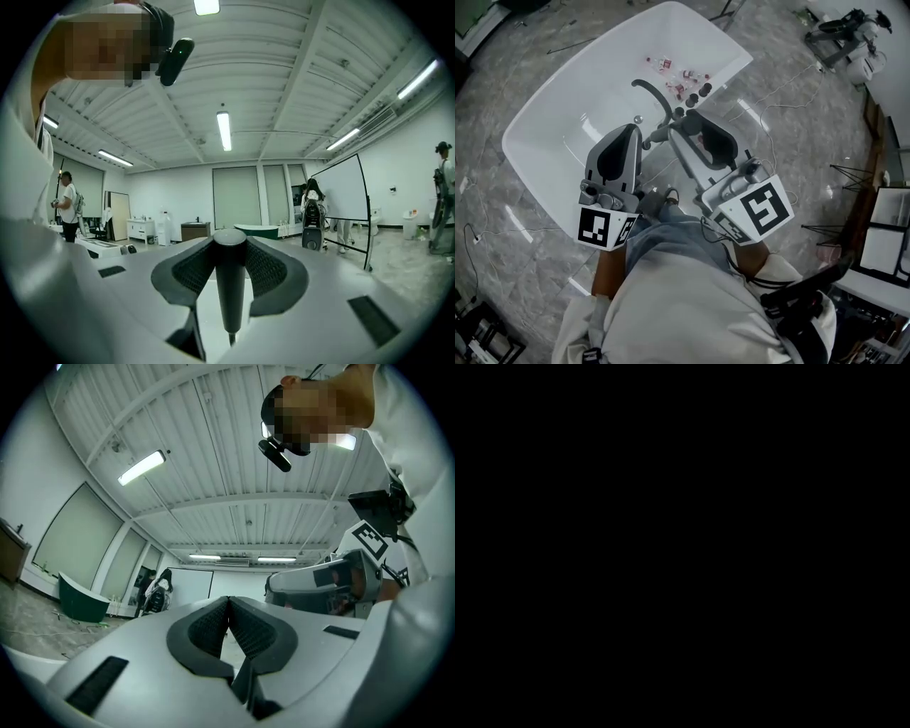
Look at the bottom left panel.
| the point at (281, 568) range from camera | 436.2 cm |
